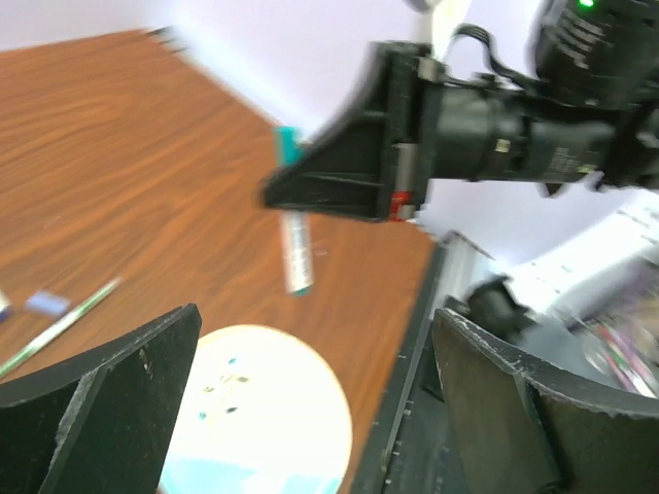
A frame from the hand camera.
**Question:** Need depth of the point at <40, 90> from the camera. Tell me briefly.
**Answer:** Maybe 552 mm.

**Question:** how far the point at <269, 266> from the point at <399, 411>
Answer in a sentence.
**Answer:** I get 255 mm.

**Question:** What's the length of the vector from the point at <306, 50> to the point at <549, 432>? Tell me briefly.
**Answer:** Looks like 804 mm.

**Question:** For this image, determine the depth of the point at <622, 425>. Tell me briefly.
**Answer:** 52 mm.

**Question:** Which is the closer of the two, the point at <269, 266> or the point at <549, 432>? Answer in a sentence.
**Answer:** It's the point at <549, 432>.

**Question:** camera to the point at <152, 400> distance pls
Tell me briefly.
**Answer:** Close to 109 mm.

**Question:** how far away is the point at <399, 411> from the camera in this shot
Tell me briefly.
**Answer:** Estimated at 508 mm.

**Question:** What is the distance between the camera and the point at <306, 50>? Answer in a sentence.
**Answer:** The point at <306, 50> sits about 755 mm away.

